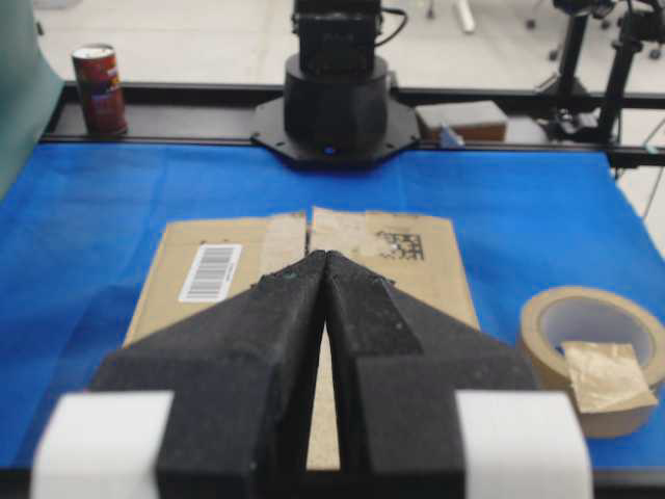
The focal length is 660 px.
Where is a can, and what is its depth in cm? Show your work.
Location: (100, 87)
Edge pixels: (79, 96), (121, 88)
Apparent size = √((121 − 79)² + (96 − 88)²) = 43 px
Physical size ≈ 5.2 cm
Depth = focal length × physical size ÷ apparent size = 660 × 5.2 ÷ 43 = 79.8 cm
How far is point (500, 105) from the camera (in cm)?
96.3
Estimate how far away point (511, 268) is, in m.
0.61
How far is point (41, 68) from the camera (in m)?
0.88
